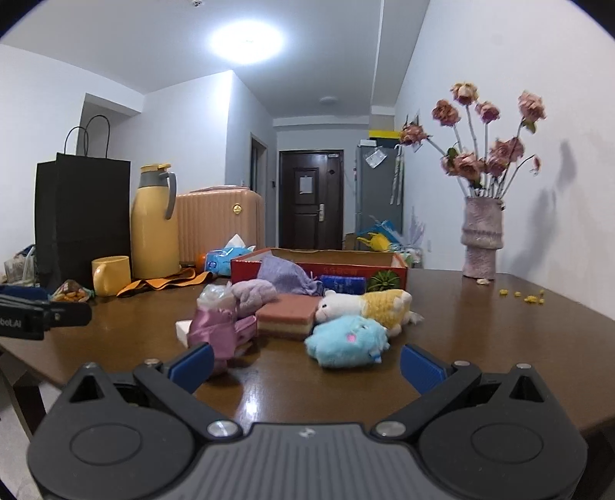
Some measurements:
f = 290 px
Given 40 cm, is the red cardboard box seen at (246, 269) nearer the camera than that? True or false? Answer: false
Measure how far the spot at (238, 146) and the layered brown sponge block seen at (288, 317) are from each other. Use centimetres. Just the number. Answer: 336.3
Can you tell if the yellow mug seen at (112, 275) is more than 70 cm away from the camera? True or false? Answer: false
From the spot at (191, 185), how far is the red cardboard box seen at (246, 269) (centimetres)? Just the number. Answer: 286.9
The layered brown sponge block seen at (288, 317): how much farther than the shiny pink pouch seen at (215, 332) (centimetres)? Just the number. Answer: 9.8
